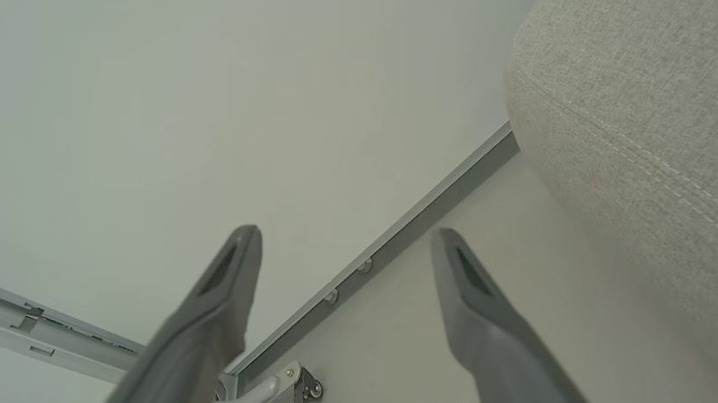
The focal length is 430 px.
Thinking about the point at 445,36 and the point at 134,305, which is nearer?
the point at 445,36

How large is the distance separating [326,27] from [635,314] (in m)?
0.510

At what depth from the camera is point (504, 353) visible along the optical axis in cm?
7.4

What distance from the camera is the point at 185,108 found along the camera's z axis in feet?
1.935

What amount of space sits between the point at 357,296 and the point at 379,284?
0.204 ft

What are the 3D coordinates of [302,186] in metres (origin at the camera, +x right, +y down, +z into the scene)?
(-0.092, -0.024, 0.697)

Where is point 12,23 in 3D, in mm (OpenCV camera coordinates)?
(-422, -219, 481)

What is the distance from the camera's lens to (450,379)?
0.616 metres

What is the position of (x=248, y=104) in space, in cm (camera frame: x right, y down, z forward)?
(-15.8, -13.9, 60.5)

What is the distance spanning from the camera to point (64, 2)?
1.589ft

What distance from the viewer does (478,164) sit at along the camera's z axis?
2.648 feet

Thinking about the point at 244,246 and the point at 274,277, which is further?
the point at 274,277

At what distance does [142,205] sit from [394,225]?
428mm

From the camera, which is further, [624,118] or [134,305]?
[134,305]

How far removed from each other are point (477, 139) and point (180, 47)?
468 mm

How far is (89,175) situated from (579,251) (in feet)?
2.314

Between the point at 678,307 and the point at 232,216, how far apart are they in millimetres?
607

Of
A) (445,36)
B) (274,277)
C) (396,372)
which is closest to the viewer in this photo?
(445,36)

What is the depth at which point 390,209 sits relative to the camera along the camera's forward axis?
0.753m

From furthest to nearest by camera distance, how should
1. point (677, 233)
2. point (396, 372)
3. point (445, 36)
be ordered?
point (396, 372) → point (445, 36) → point (677, 233)

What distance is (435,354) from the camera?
656 millimetres

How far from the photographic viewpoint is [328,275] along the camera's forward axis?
2.674 ft

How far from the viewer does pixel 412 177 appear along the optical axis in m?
0.723
